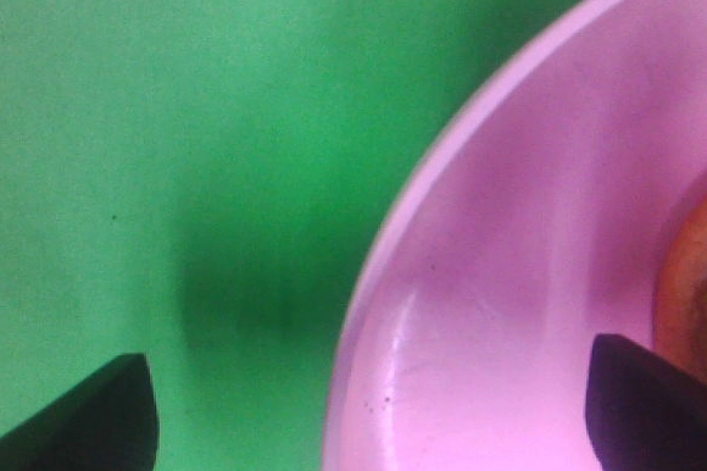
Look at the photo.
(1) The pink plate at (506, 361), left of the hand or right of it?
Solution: Easy: right.
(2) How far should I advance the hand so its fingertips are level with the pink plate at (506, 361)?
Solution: Close to 1.4 centimetres.
